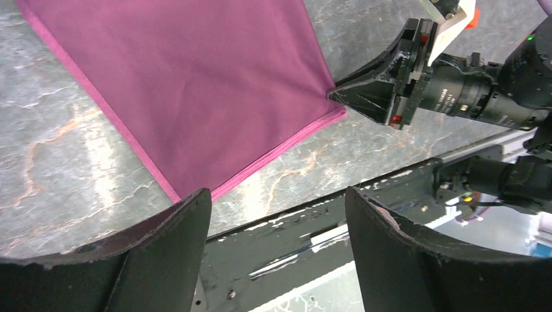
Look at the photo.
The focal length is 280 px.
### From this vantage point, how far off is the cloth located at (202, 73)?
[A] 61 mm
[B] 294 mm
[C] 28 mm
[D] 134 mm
B

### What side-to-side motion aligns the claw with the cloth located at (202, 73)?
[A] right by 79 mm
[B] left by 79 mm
B

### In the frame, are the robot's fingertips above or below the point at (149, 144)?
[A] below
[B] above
A

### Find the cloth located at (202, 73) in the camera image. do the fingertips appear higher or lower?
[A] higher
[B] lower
B

